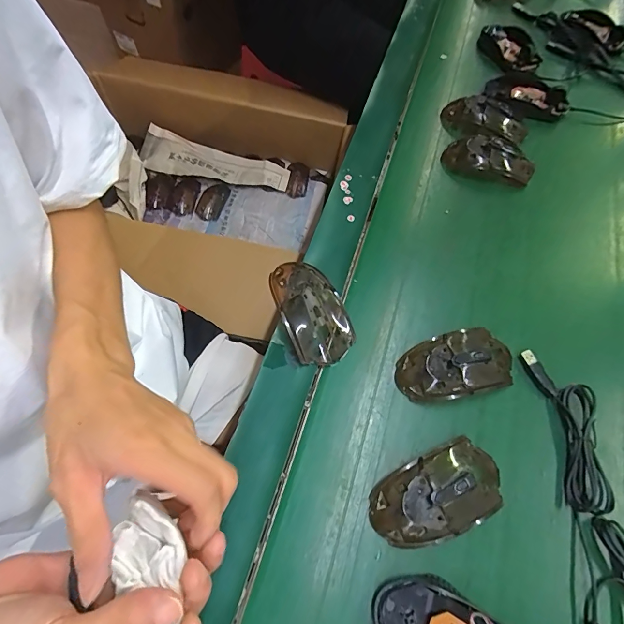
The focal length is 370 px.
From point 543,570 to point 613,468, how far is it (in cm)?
11.0

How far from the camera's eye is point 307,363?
13.56 inches

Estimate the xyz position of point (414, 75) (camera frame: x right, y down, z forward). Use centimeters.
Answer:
(14.2, -32.8, 51.3)

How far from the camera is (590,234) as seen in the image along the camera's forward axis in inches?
16.69

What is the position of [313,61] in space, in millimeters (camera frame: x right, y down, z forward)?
(4, -750, 1108)

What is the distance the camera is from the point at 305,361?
13.48 inches

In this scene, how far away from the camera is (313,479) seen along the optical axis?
0.31m

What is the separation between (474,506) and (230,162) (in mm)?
879

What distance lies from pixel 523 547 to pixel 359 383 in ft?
0.59

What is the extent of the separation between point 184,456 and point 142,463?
23 mm

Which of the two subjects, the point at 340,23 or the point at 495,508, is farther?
the point at 340,23

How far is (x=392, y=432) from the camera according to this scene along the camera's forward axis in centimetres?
32.6

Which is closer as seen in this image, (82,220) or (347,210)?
(82,220)

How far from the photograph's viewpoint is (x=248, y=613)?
27.2 cm

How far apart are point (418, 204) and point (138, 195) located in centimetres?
65.5

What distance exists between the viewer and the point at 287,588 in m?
0.28

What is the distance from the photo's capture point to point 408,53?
22.60 inches

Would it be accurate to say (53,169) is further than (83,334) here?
Yes

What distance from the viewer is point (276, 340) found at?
35.3cm

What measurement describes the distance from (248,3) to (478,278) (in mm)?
1278

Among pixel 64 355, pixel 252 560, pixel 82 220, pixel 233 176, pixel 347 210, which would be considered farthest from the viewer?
pixel 233 176

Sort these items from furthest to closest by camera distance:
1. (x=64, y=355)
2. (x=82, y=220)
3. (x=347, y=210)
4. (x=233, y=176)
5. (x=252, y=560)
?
(x=233, y=176) > (x=347, y=210) > (x=82, y=220) > (x=252, y=560) > (x=64, y=355)

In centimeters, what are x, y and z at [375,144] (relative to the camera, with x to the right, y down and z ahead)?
(7.9, -21.0, 46.5)
